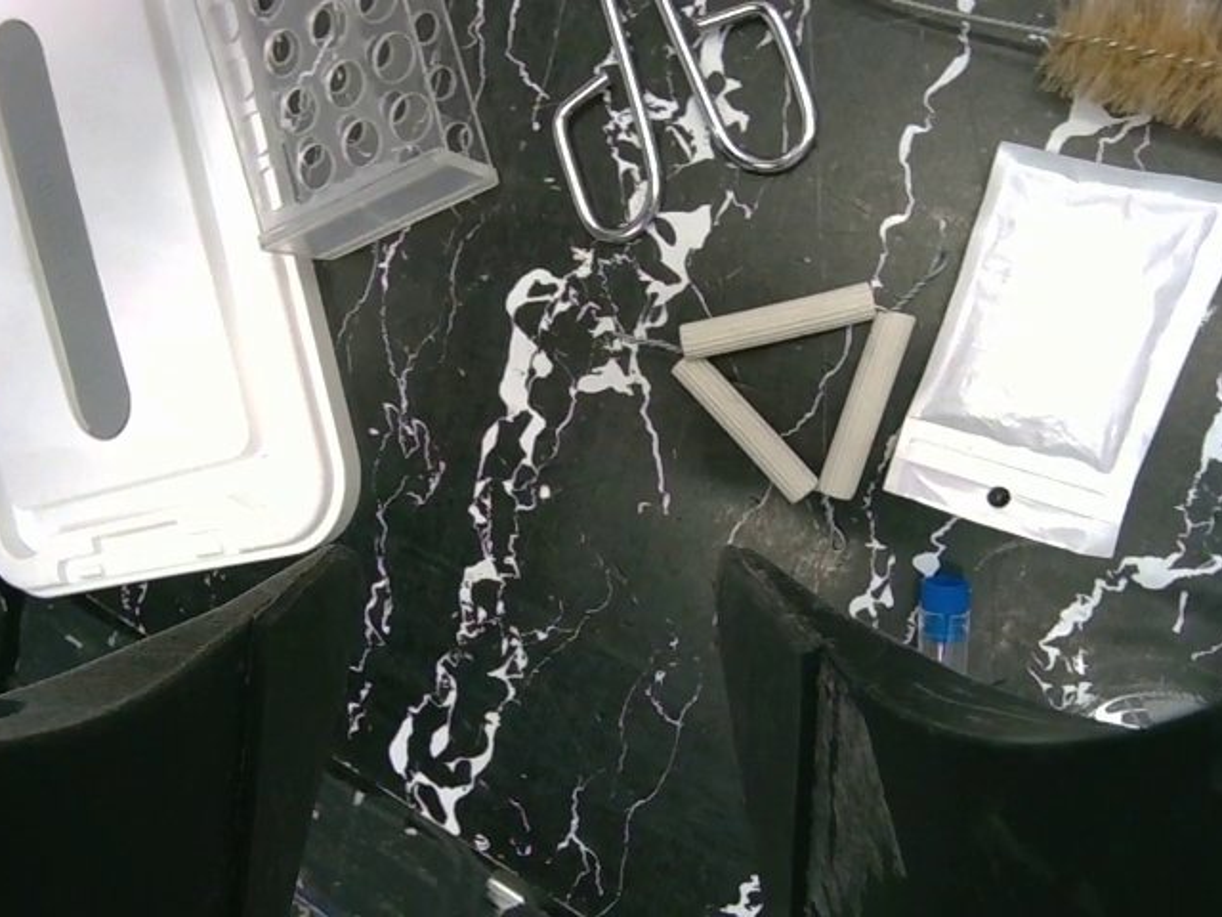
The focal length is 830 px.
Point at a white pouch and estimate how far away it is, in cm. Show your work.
Position in the image: (1100, 247)
Endpoints: (1004, 529), (1129, 170)
Size in pixels = sqrt((1129 - 1004)^2 + (529 - 170)^2) = 380 px
Physical size ≈ 9.5 cm
Distance = focal length * physical size / size in pixels = 830 * 9.5 / 380 = 20.8 cm
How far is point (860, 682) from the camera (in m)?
0.083
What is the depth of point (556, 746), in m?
0.299
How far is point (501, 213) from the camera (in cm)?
27.6
